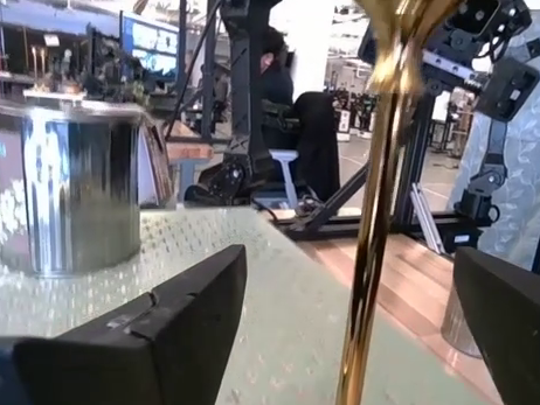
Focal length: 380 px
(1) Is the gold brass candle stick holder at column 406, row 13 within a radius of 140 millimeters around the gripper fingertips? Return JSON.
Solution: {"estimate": true}
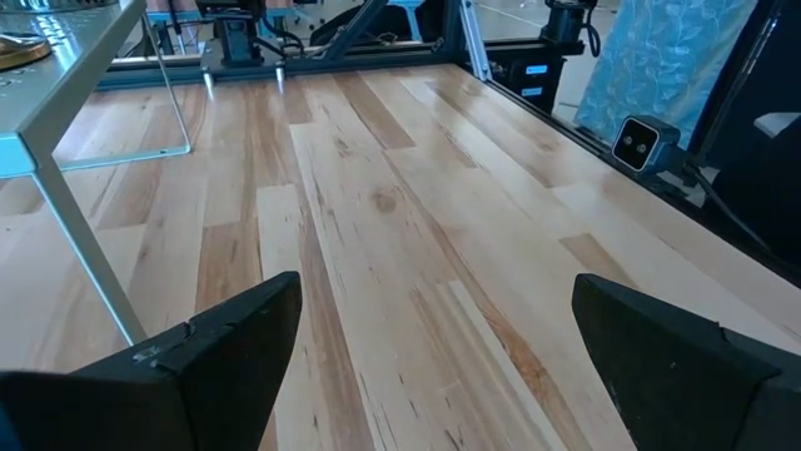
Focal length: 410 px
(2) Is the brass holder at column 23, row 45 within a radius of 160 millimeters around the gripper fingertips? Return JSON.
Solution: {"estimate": false}
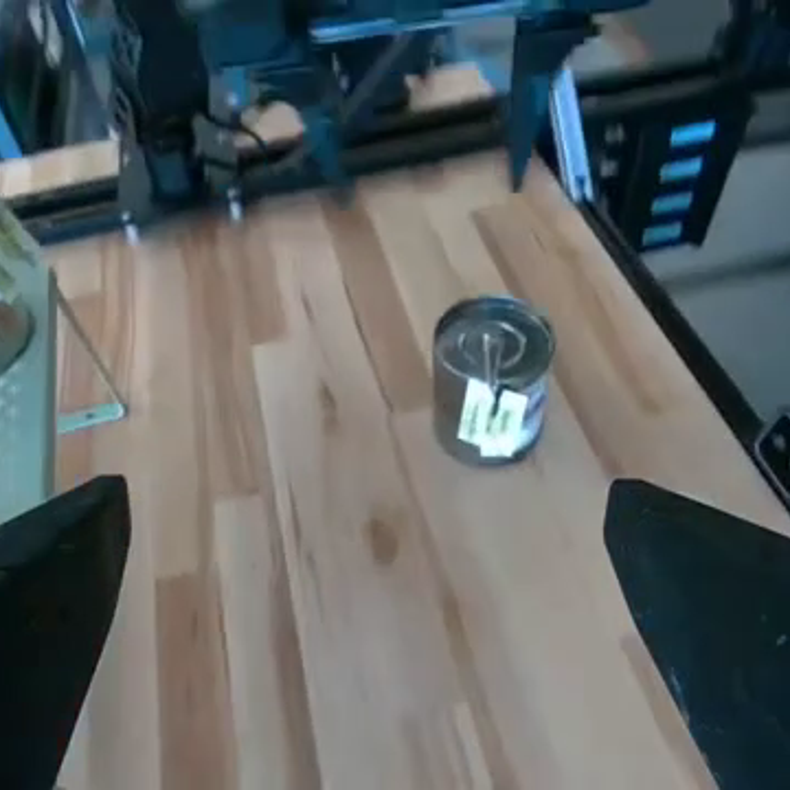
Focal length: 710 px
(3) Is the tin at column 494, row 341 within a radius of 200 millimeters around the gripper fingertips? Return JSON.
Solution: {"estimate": false}
